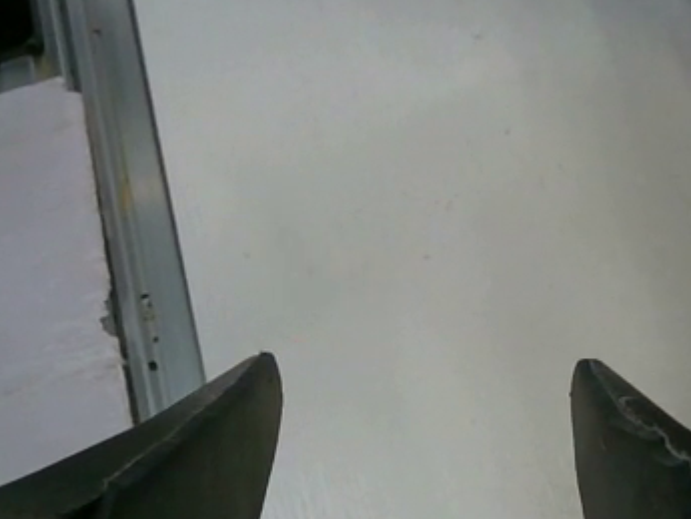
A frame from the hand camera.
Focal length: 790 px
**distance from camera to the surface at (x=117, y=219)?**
It's 49 centimeters away.

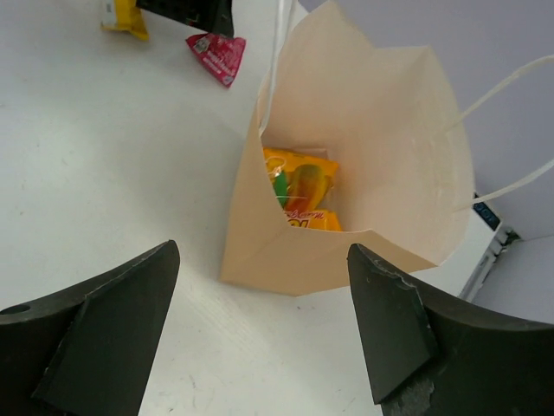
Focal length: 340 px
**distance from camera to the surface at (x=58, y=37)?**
It's 47 centimeters away.

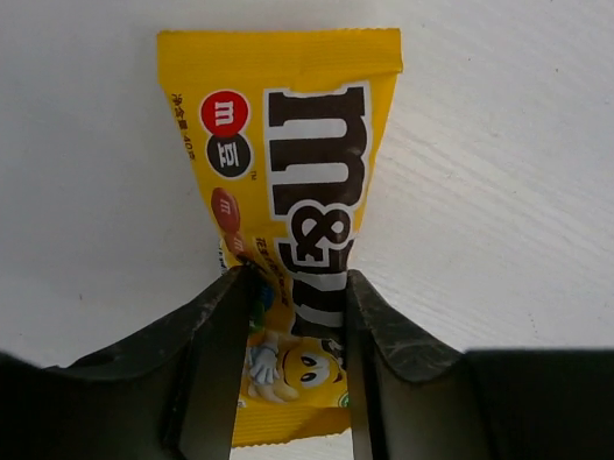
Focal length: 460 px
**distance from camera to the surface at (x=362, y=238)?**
It's 16 centimeters away.

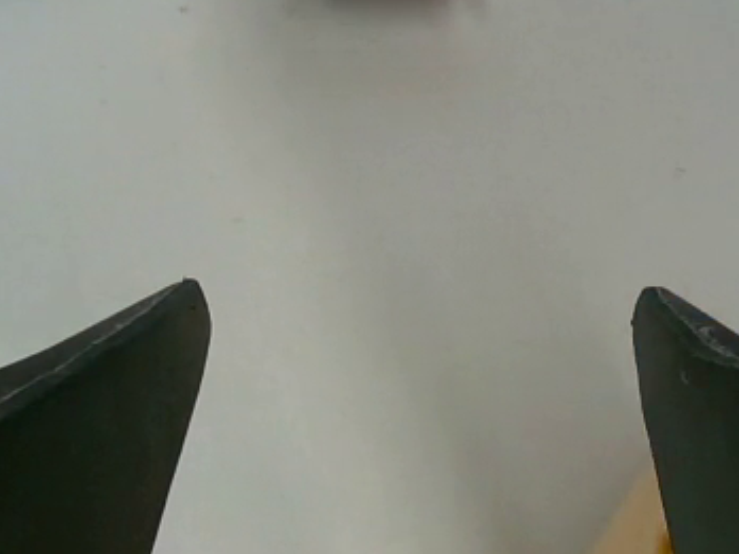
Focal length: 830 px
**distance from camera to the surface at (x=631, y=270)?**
It's 58 centimeters away.

